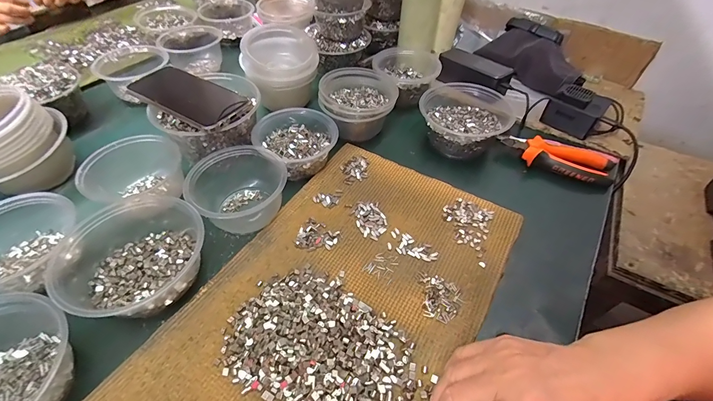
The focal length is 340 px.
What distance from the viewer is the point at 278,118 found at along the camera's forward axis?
0.495m

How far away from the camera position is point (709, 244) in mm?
428

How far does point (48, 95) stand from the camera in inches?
19.44

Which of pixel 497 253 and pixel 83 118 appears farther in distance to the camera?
pixel 83 118

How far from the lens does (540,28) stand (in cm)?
62.0

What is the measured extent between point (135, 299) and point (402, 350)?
265mm

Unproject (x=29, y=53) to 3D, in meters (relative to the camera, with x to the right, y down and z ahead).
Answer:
(-0.634, -0.285, 0.657)

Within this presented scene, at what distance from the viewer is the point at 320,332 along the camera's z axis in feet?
1.029

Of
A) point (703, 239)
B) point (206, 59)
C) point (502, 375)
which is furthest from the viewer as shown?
point (206, 59)

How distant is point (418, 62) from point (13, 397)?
66.5 cm

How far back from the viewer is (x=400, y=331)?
33.0 cm

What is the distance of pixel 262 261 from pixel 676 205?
56.8 cm

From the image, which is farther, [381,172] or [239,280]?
[381,172]

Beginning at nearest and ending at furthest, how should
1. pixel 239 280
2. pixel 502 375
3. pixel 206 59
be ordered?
pixel 502 375 → pixel 239 280 → pixel 206 59

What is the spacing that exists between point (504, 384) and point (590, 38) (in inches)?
26.33

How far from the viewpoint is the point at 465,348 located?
0.930 ft

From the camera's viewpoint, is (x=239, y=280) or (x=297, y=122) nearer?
(x=239, y=280)

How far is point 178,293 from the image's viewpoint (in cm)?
34.2

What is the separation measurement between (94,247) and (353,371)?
0.319 meters

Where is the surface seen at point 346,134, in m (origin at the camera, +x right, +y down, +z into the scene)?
(-0.015, -0.101, 0.519)

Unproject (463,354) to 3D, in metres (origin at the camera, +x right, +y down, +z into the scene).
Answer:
(0.088, 0.126, 0.277)

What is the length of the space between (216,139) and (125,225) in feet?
0.487

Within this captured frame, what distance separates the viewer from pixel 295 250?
1.296 feet
